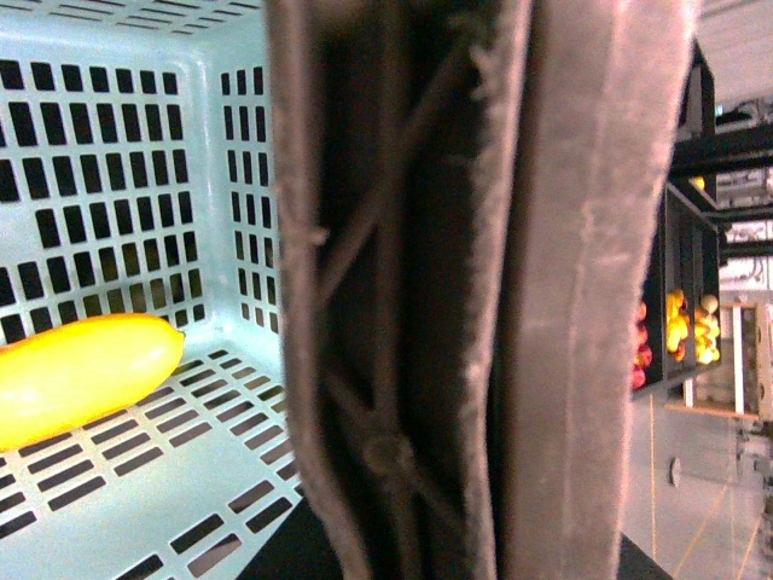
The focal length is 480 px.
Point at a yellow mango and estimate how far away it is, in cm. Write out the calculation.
Location: (85, 376)
Edge pixels: (67, 325), (101, 417)
Size in the image = sqrt((101 - 67)^2 + (417 - 325)^2) = 98 px
Actual size: about 5.2 cm
Distance from the camera = focal length * actual size / size in the image = 480 * 5.2 / 98 = 25.5 cm
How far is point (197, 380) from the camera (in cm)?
31.4
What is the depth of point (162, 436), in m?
0.269
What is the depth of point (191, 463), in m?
0.255
